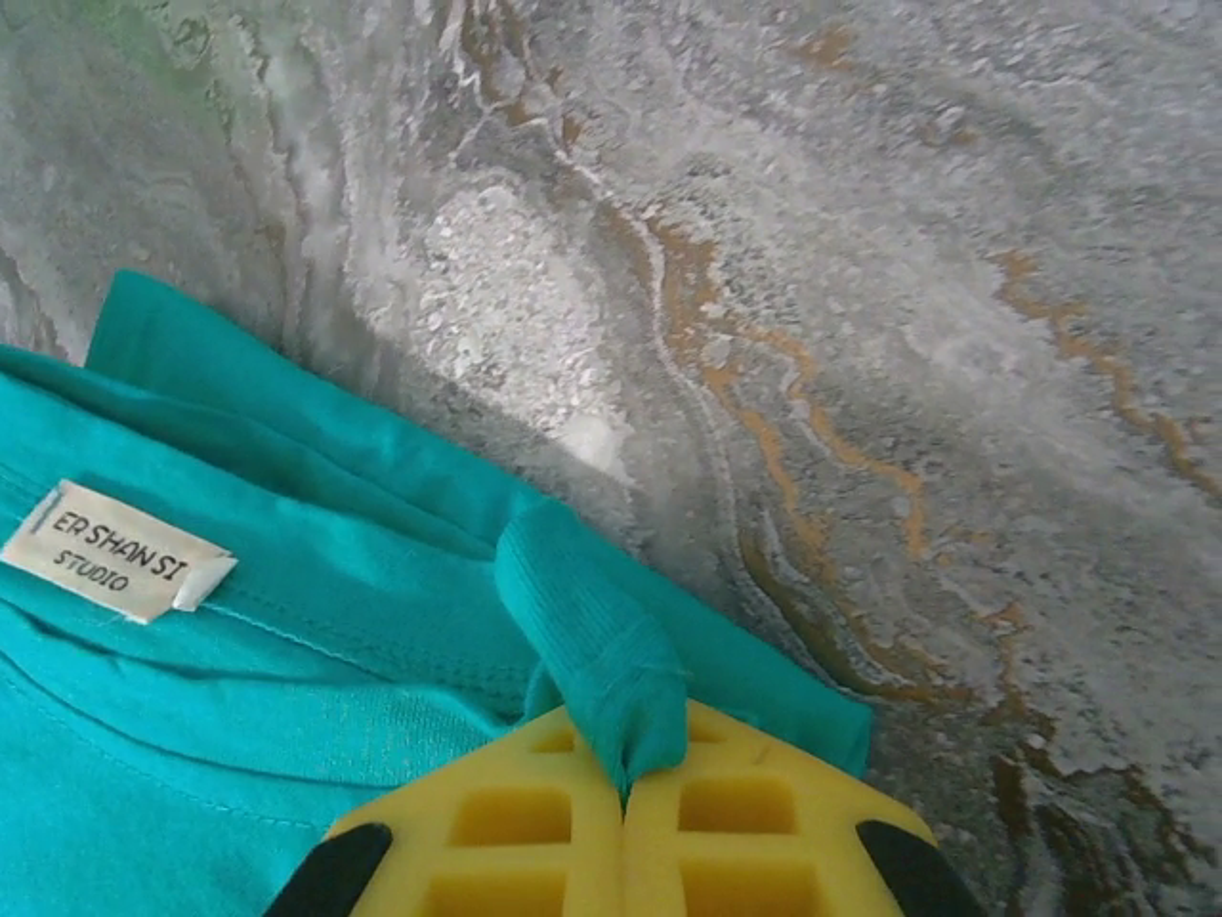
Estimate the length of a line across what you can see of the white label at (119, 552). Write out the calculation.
Real size ≈ 1.6 cm
Endpoints: (97, 603), (139, 511)
Size in pixels = √((139 - 97)² + (603 - 511)²) = 101 px
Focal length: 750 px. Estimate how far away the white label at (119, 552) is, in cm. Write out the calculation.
Depth = focal length × real size / size in pixels = 750 × 1.6 / 101 = 11.9 cm
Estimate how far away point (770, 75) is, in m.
0.119
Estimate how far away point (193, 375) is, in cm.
16.5
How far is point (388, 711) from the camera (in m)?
0.111
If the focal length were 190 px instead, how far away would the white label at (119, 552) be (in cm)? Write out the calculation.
Depth = focal length × real size / size in pixels = 190 × 1.6 / 101 = 3.0 cm
